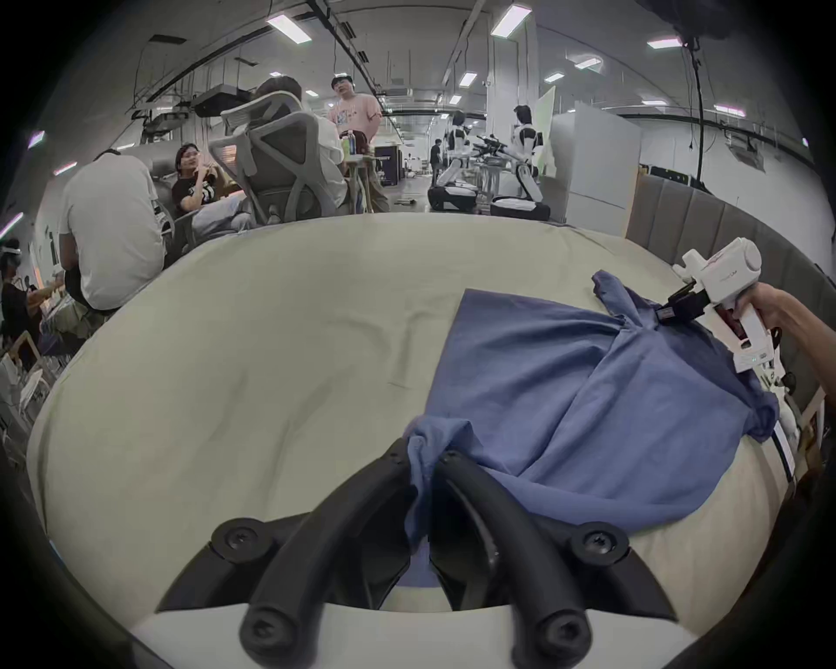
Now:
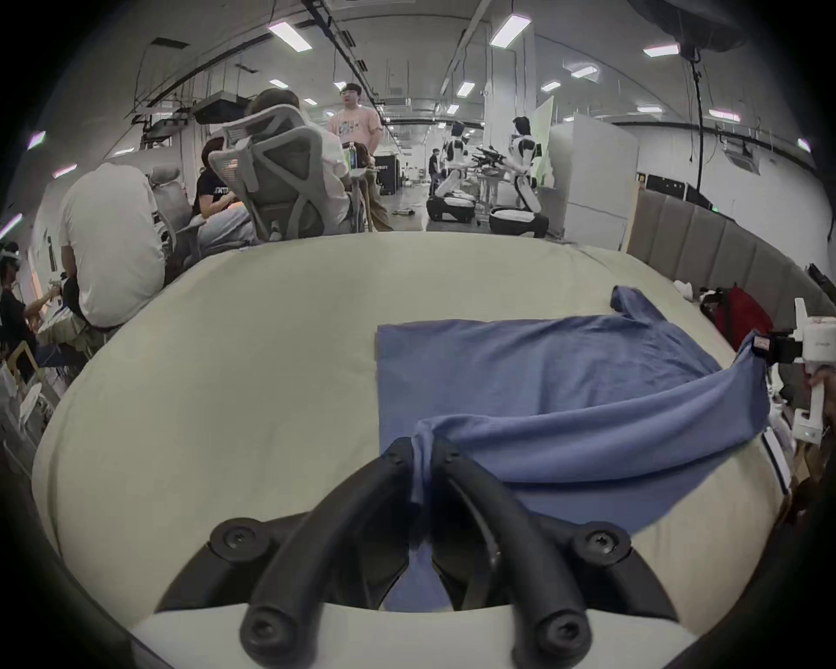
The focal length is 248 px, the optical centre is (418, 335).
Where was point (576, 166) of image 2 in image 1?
[578, 156]
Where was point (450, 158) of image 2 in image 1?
[451, 148]
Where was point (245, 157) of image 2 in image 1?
[243, 142]
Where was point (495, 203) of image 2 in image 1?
[497, 192]
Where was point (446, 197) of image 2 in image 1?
[447, 187]
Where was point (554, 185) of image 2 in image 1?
[556, 174]
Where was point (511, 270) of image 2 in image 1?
[503, 246]
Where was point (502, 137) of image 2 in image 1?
[504, 127]
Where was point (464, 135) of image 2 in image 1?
[466, 125]
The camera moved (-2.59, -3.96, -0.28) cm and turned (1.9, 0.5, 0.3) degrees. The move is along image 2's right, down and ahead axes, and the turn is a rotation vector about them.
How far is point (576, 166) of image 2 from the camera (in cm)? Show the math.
Match in image 1: (578, 156)
Lens distortion: too large to triangulate
Estimated depth ~ 210.4 cm
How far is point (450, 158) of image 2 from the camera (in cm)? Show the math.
Match in image 1: (451, 148)
Lens distortion: too large to triangulate
Estimated depth ~ 297.4 cm
